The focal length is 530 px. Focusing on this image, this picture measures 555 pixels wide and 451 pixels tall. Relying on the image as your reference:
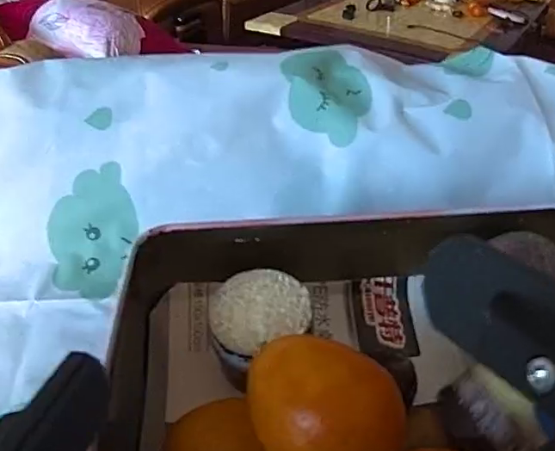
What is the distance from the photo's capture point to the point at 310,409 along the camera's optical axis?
0.374ft

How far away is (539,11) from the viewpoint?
5.960ft

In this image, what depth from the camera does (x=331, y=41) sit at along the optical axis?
4.686 feet

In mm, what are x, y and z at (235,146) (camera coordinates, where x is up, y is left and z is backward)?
(35, 19, -234)

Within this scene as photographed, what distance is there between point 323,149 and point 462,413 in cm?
13.5

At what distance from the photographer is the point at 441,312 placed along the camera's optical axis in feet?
0.299

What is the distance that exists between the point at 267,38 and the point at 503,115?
56.27 inches

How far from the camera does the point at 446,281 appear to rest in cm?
9.0

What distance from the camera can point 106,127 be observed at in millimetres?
238

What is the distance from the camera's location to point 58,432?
0.082 metres

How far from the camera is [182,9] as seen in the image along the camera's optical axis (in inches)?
75.62

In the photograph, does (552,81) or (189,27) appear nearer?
(552,81)

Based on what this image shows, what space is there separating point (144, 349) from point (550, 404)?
5.73 inches

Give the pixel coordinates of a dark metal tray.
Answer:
[115, 395]

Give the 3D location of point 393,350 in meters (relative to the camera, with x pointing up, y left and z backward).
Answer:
(-0.046, -0.042, -0.187)

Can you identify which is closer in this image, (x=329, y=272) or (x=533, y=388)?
(x=533, y=388)

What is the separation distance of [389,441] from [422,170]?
0.142 m

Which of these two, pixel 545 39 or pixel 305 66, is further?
pixel 545 39
